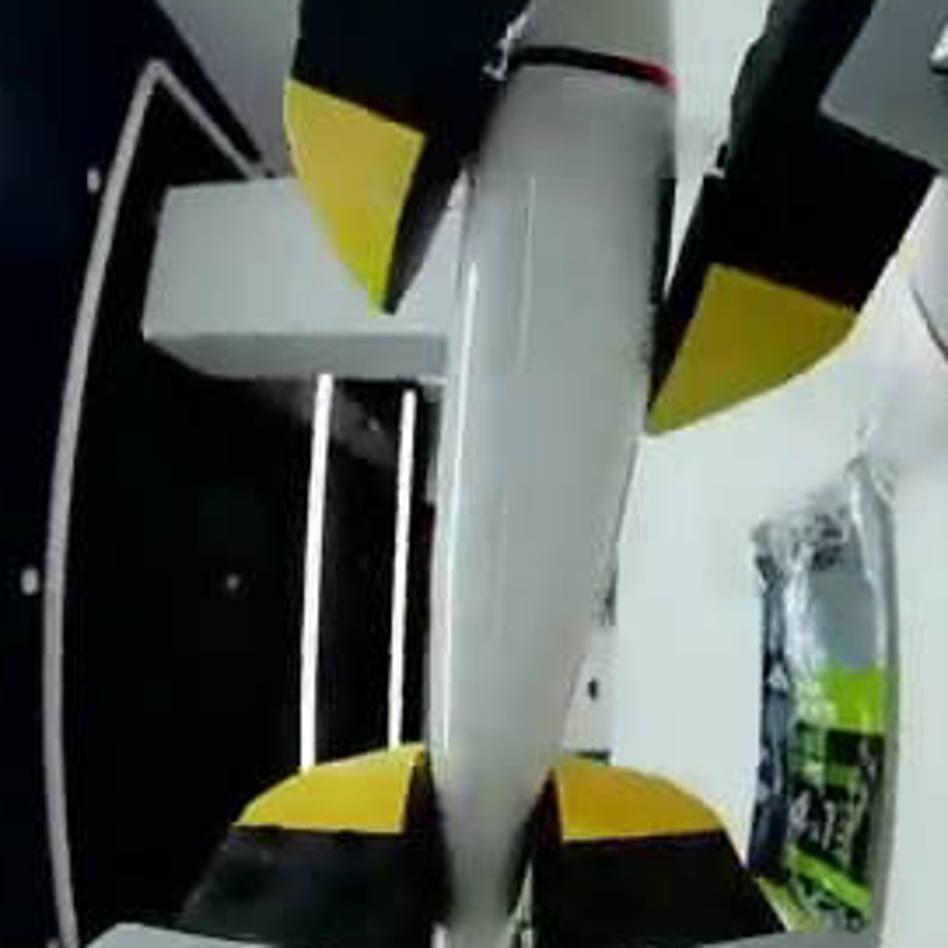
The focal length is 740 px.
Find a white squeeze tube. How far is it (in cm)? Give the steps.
Position in the image: (568, 208)
Endpoints: (440, 468), (624, 488)
Size in pixels = √((624 - 440)² + (488 - 468)²) = 185 px
Actual size ≈ 2.4 cm
Distance from the camera = focal length × actual size / size in pixels = 740 × 2.4 / 185 = 9.6 cm
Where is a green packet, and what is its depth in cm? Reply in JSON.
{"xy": [823, 557], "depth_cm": 23.1}
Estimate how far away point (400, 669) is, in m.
5.493
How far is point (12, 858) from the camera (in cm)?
203.6
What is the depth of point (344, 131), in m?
0.089
